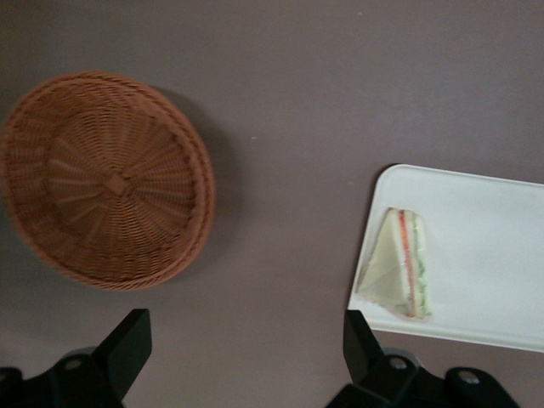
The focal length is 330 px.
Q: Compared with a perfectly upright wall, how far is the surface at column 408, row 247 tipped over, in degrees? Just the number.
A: 41
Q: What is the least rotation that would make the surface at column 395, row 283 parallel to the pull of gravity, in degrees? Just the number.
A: 7
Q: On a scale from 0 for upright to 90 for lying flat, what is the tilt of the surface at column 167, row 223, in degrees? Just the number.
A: 87
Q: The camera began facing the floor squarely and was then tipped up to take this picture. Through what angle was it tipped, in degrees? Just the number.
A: 16
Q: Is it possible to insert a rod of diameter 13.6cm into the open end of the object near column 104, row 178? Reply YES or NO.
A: YES
